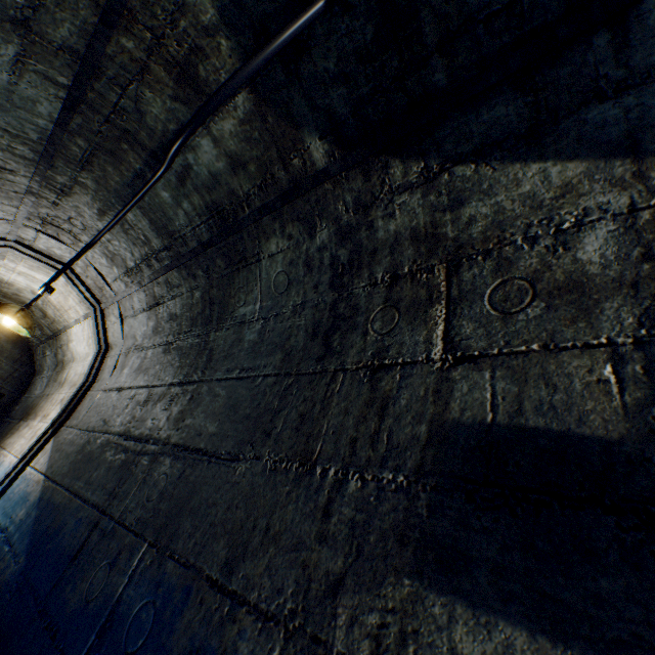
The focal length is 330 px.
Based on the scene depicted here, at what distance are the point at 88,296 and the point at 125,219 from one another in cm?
136

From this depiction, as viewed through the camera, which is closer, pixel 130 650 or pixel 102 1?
pixel 130 650

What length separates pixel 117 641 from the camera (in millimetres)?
934

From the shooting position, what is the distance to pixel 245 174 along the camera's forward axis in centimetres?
159

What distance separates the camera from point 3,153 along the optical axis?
5.87ft

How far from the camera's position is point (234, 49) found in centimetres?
122

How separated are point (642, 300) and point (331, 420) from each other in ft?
2.64

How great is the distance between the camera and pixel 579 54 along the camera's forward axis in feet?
2.76

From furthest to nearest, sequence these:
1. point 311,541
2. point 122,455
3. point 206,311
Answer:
point 206,311, point 122,455, point 311,541

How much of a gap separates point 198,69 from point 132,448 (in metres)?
1.79

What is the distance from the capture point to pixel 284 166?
1458 millimetres

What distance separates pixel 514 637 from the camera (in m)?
0.50

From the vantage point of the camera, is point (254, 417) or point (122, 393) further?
point (122, 393)

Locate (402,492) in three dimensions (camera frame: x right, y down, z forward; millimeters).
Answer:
(171, 375, 744)

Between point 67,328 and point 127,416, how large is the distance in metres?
2.77

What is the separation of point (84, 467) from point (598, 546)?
2378 mm

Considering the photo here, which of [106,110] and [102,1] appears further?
[106,110]

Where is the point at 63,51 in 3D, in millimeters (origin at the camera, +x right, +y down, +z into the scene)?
(-1037, -1086, 1289)

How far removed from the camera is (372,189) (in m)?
1.26

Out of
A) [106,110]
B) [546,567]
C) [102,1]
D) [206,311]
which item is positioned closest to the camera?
[546,567]

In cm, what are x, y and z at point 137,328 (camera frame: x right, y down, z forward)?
(-158, 0, 273)

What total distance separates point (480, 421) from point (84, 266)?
3384 mm

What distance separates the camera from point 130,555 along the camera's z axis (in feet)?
3.77
